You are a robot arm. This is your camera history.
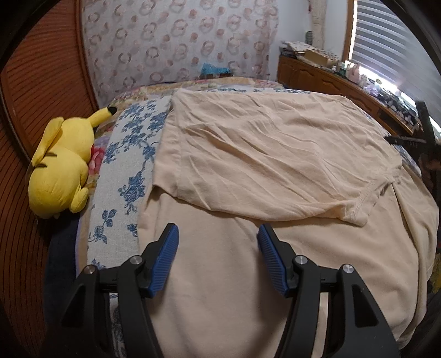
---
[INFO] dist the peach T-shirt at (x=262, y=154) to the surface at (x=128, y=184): 145 mm
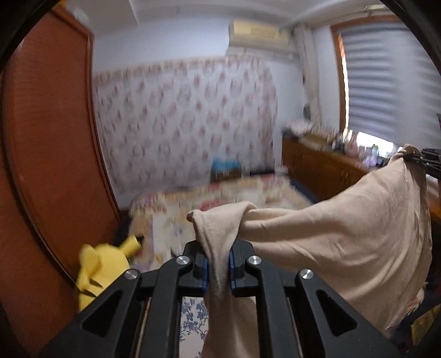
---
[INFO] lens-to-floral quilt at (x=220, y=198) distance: 1329 mm
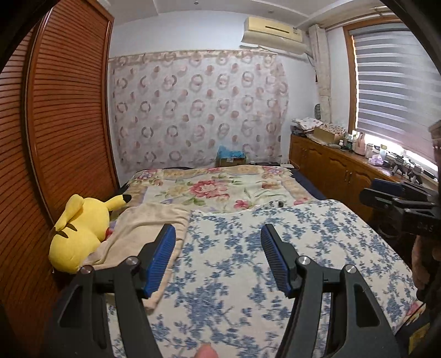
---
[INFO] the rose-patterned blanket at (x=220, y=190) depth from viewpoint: 1177 mm
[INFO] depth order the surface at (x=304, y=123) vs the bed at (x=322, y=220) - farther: the surface at (x=304, y=123)
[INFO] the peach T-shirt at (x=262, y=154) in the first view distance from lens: 175 mm
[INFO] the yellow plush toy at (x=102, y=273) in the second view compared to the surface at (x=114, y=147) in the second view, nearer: the yellow plush toy at (x=102, y=273) in the second view
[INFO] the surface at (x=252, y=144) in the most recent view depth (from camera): 2144 mm
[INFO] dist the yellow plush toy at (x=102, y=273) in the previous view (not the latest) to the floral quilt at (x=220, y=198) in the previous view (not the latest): 1004 mm
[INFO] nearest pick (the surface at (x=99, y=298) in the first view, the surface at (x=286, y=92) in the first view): the surface at (x=99, y=298) in the first view
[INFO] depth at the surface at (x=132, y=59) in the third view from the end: 1316 mm
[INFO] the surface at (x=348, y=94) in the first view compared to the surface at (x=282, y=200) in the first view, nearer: the surface at (x=282, y=200) in the first view
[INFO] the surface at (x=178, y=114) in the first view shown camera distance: 209 mm
